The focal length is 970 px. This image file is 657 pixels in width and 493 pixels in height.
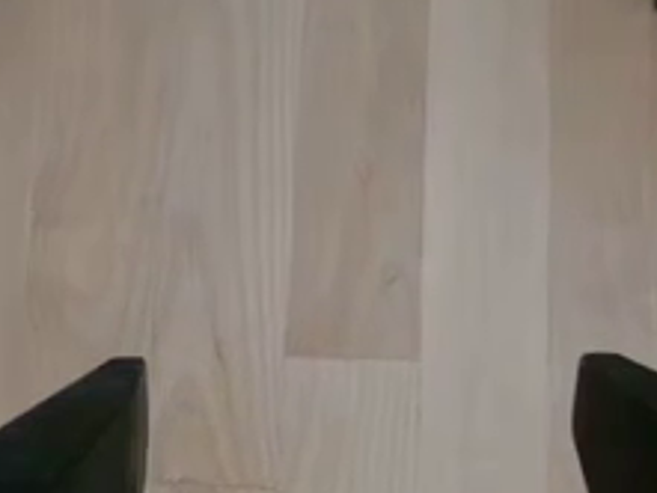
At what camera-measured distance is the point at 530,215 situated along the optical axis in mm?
355

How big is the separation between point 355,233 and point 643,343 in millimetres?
110

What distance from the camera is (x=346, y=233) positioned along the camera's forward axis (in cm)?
34.6

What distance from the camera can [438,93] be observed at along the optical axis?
359mm

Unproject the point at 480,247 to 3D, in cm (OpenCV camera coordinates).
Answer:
(5.4, 0.0, 35.1)

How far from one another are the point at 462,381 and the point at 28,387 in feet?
0.494

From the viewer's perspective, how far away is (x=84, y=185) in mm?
338

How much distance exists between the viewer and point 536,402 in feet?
1.129

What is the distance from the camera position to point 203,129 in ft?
1.136

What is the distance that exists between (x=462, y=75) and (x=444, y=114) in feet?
0.055

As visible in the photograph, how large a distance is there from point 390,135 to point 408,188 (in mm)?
21

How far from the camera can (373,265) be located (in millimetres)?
345

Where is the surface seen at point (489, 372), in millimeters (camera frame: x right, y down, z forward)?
(56, 44, 344)

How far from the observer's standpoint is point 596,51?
36.8cm

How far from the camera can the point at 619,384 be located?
0.098 meters

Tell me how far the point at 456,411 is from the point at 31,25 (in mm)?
207

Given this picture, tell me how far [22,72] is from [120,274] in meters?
0.083

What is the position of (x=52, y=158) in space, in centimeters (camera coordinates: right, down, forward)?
(-9.9, -3.2, 33.9)
